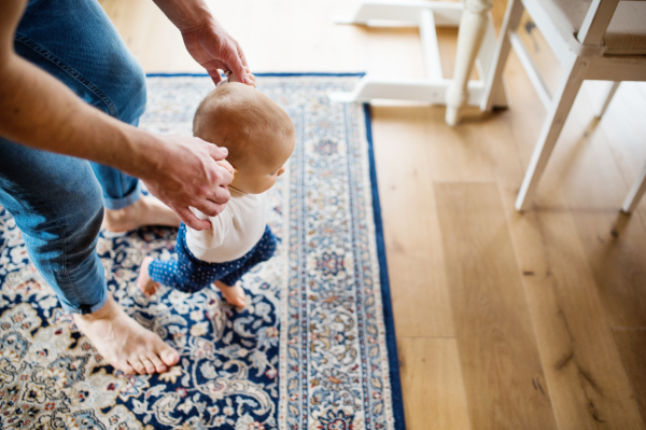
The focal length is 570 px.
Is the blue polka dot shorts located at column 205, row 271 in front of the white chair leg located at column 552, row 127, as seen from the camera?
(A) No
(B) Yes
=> (B)
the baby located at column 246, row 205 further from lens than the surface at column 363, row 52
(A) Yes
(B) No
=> (B)
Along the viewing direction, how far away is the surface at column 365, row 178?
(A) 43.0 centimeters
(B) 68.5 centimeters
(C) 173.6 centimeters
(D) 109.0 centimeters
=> (C)
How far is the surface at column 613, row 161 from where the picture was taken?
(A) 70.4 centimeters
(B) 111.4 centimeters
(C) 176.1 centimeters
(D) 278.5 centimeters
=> (C)
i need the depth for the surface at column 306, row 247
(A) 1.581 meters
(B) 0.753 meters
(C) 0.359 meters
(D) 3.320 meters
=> (A)
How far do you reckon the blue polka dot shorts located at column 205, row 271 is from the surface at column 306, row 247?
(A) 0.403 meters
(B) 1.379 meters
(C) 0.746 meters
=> (A)
